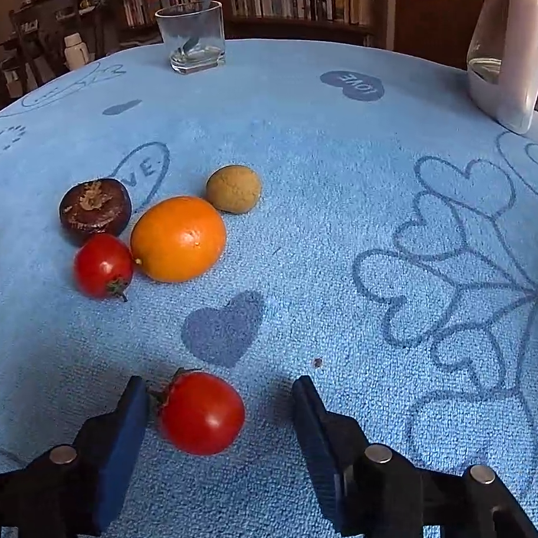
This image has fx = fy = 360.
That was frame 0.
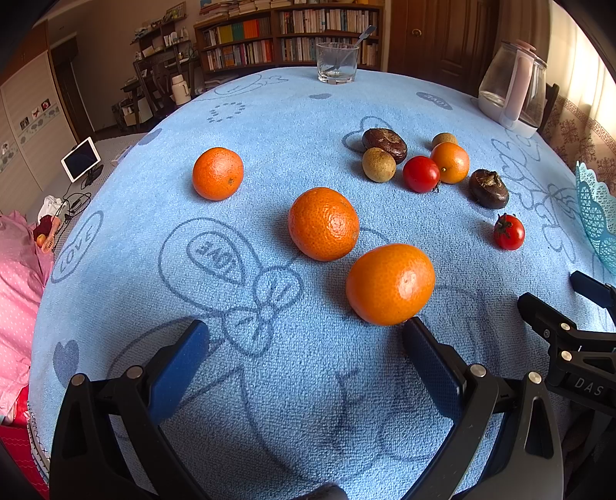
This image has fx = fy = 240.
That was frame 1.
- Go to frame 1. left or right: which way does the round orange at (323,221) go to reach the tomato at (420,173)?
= right
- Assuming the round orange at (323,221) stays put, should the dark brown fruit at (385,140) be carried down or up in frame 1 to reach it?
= down
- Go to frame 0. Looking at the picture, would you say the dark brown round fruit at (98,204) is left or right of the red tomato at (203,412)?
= left
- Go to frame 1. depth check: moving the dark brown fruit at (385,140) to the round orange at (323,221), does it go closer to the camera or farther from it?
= closer
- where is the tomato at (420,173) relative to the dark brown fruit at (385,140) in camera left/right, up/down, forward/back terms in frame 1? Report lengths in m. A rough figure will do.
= 0.02 to the right, 0.04 down, 0.02 back
